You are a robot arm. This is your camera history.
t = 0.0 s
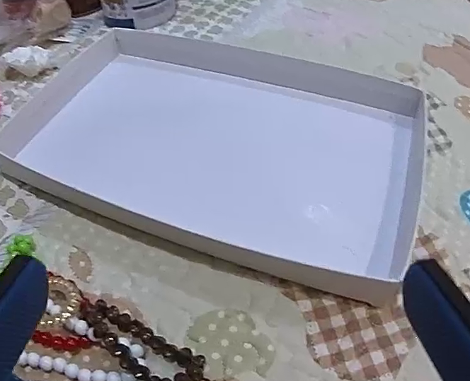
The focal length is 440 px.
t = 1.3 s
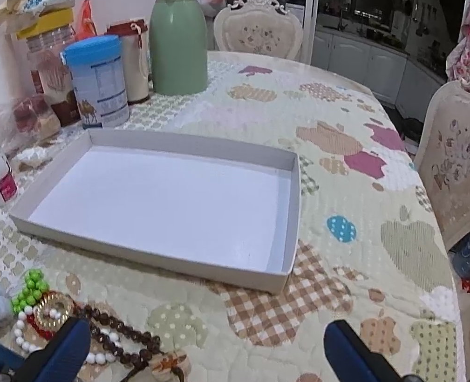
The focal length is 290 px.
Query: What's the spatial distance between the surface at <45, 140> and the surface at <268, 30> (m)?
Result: 1.352 m
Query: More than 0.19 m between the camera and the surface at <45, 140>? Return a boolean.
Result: true
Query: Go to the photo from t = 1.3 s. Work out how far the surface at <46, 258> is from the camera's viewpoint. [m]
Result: 0.265 m
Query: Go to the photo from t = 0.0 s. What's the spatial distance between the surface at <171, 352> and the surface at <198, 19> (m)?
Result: 0.418 m
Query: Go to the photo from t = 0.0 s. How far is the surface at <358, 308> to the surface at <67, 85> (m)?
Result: 0.338 m
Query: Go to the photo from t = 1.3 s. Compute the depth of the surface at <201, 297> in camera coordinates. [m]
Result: 0.249 m
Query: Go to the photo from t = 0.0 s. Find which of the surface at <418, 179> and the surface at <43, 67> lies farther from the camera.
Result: the surface at <43, 67>
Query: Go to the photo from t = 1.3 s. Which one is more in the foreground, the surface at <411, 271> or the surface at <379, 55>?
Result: the surface at <411, 271>
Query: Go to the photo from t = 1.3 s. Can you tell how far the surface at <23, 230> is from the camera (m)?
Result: 0.284 m
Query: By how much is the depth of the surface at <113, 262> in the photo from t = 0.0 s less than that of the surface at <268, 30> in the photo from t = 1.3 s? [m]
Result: 1.105 m
